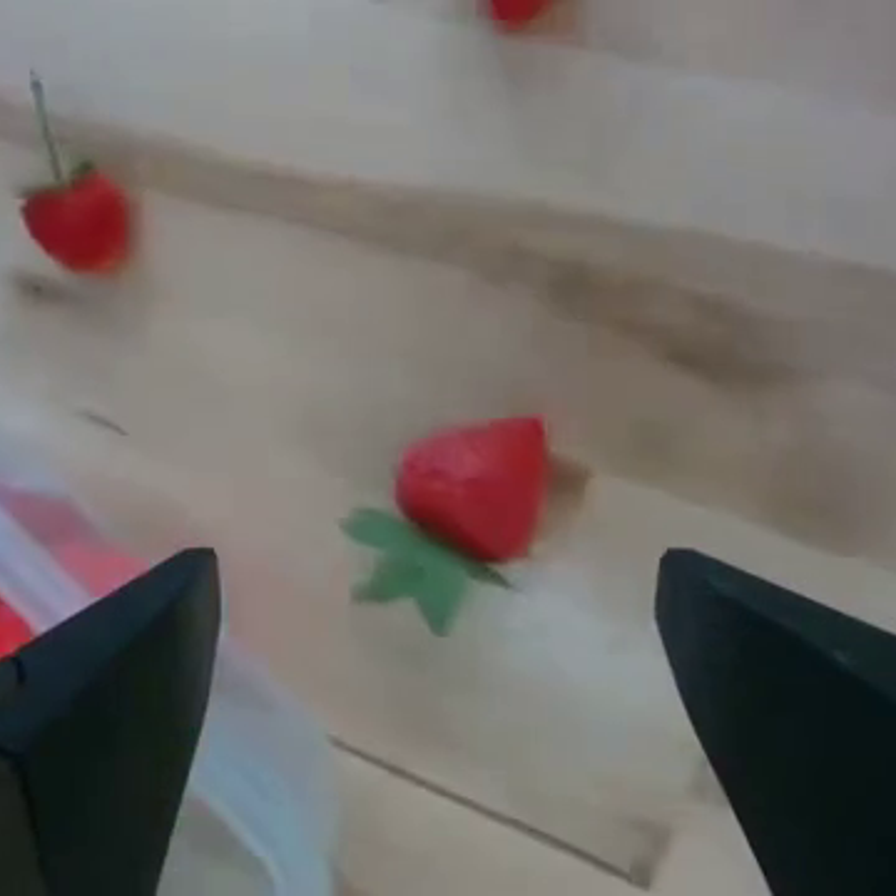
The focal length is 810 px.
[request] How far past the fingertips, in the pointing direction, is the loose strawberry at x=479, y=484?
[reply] 2 inches
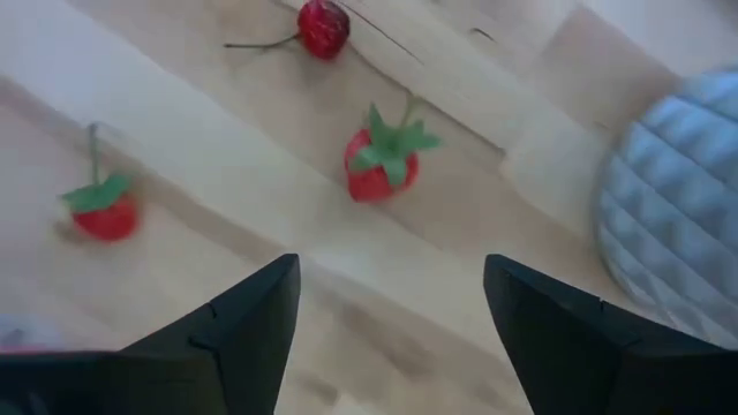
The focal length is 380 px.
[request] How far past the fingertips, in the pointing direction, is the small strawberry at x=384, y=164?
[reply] 2 inches
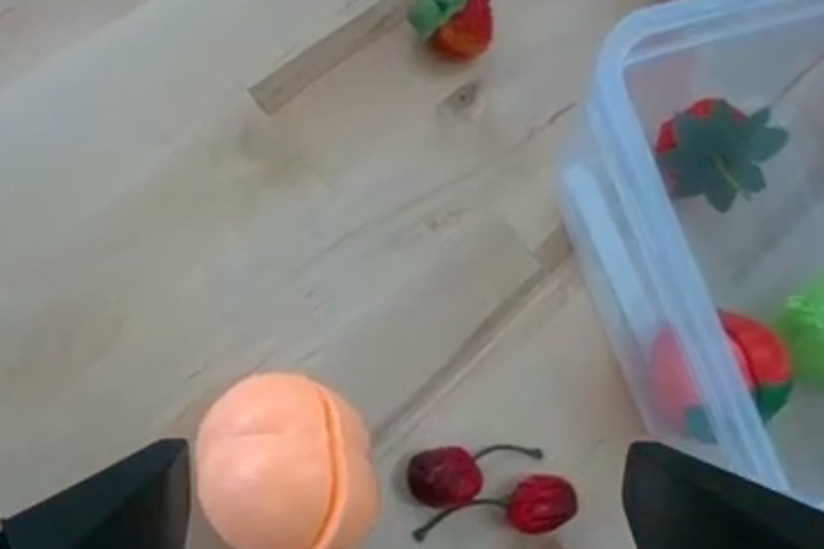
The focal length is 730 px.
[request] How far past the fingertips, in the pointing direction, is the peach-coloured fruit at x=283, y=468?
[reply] 3 inches
